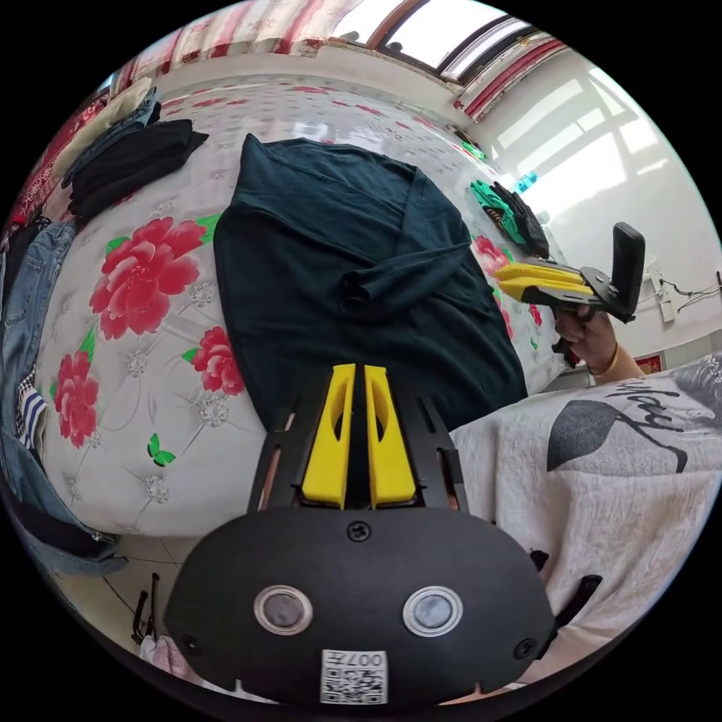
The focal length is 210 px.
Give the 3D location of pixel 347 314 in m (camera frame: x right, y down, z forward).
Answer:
(-0.022, -0.064, 0.257)

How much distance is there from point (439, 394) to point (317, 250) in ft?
0.86

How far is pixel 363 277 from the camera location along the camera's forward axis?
27.1 centimetres

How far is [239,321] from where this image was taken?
20.7 centimetres

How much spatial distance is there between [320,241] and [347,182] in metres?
0.20

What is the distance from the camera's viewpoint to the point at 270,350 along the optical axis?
0.21 metres

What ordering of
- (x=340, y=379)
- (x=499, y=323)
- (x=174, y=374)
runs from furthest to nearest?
(x=499, y=323) → (x=174, y=374) → (x=340, y=379)

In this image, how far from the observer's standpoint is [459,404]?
0.30 m

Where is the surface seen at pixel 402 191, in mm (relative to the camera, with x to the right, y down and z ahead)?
(87, -398, 378)

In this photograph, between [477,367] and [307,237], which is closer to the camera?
[307,237]

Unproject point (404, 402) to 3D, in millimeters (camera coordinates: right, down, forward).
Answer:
(18, 16, 94)

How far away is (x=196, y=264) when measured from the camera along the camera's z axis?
0.20 m

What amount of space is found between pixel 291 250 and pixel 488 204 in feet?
2.45

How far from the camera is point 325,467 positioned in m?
0.07

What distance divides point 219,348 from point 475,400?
364mm

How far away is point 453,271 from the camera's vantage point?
356 mm

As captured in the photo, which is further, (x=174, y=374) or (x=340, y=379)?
(x=174, y=374)

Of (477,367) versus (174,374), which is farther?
(477,367)

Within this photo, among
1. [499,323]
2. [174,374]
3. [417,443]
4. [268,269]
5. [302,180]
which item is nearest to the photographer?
[417,443]

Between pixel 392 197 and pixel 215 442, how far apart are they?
1.676 feet

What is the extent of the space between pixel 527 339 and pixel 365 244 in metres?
0.47

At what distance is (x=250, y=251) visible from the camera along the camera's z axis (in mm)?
222

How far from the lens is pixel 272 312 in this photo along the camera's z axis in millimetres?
222
